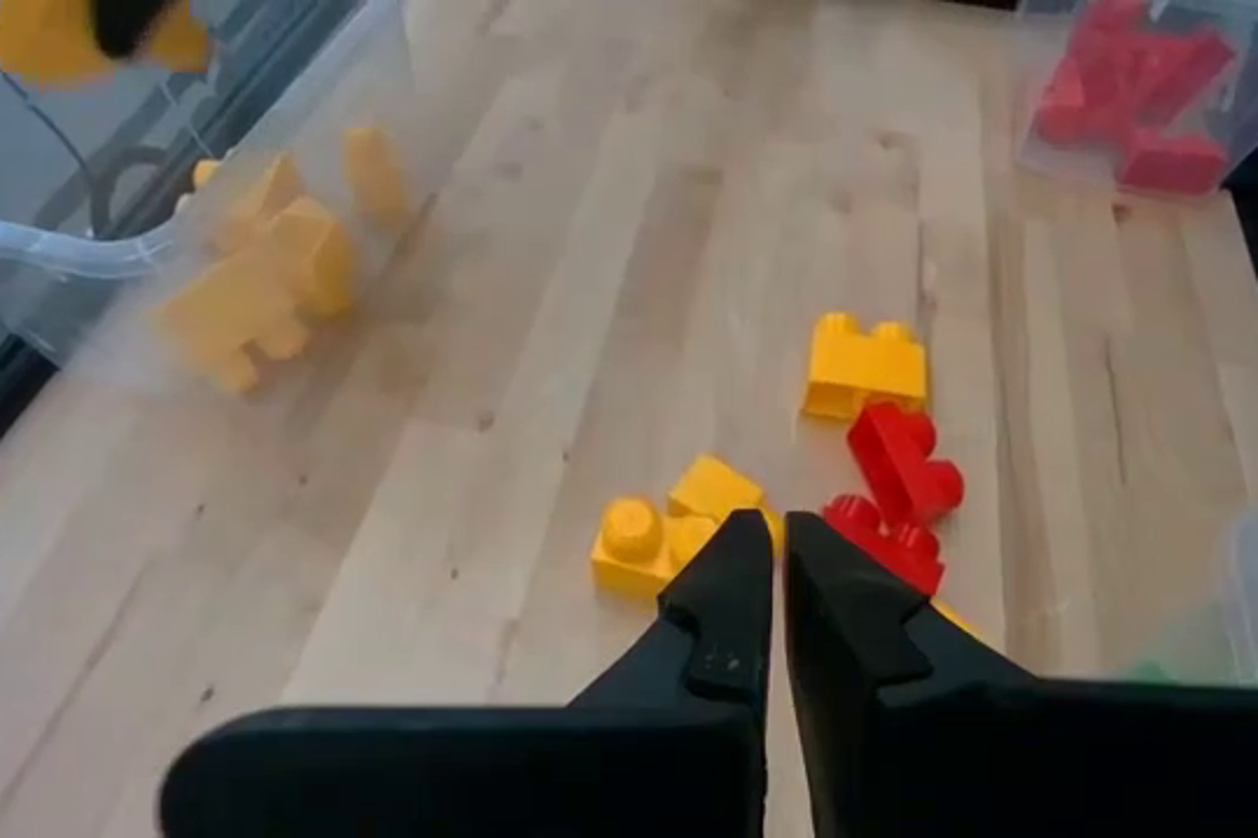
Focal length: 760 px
Question: Length of the red two-stud block at [916, 486]? Answer in centimeters. Number only.
Answer: 6.9

Question: Set the gripper width for the red two-stud block at [916, 486]: how wide is it? Answer in centimeters. Number only.
Answer: 4.2

Question: For this image, determine the depth of the red two-stud block at [916, 486]. Answer in centimeters. Number only.
Answer: 38.2

